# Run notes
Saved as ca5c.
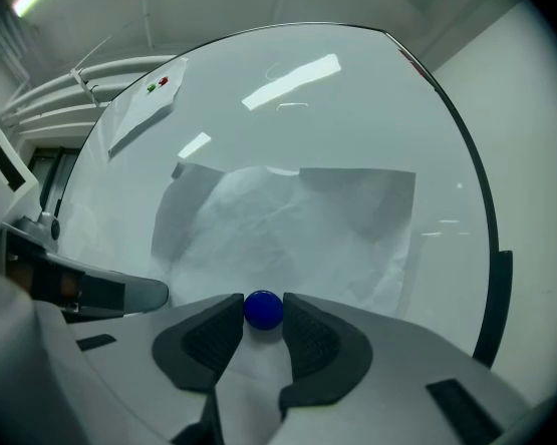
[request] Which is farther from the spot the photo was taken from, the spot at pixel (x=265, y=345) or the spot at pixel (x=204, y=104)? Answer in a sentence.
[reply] For the spot at pixel (x=265, y=345) versus the spot at pixel (x=204, y=104), the deeper object is the spot at pixel (x=204, y=104).
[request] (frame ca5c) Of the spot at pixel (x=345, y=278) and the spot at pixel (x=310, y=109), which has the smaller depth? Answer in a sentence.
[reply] Between the spot at pixel (x=310, y=109) and the spot at pixel (x=345, y=278), the nearer to the camera turns out to be the spot at pixel (x=345, y=278).
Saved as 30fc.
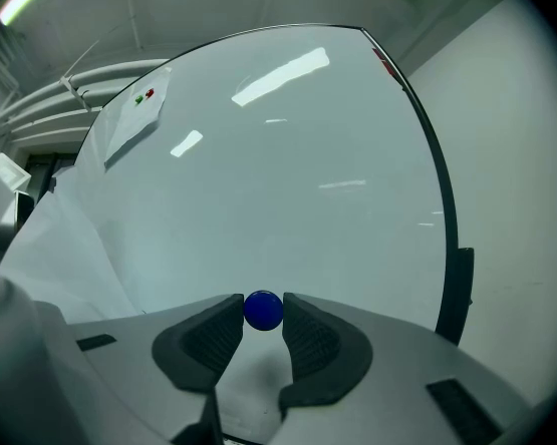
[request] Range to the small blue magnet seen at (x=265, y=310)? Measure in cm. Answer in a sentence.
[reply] In camera coordinates, the small blue magnet seen at (x=265, y=310) has a depth of 10.0 centimeters.
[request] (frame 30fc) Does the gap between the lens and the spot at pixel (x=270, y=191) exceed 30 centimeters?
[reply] No.
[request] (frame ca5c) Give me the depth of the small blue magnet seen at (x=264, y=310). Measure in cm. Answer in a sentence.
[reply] Looking through the camera, the small blue magnet seen at (x=264, y=310) is about 10.6 centimeters away.
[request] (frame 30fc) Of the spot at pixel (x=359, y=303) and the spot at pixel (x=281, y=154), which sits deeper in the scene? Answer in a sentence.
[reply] Given the spot at pixel (x=359, y=303) and the spot at pixel (x=281, y=154), the farther one from the lens is the spot at pixel (x=281, y=154).
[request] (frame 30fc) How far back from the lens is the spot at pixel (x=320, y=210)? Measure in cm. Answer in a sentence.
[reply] The spot at pixel (x=320, y=210) appears at a camera distance of 14.1 centimeters.
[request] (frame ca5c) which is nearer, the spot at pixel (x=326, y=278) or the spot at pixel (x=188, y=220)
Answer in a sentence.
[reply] Comparing how far the spot at pixel (x=326, y=278) and the spot at pixel (x=188, y=220) are from the camera, the nearer is the spot at pixel (x=326, y=278).
